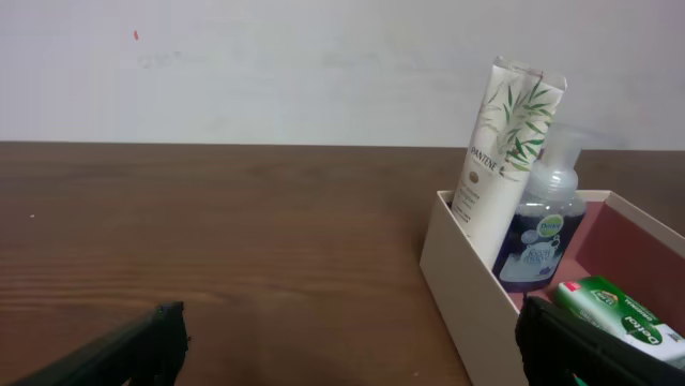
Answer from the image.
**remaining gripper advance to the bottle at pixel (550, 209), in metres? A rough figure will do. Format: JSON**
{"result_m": 0.19}

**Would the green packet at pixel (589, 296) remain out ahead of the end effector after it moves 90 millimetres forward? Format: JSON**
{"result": true}

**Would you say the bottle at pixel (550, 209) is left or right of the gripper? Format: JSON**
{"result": "right"}

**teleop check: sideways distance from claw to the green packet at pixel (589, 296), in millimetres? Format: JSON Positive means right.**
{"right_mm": 217}

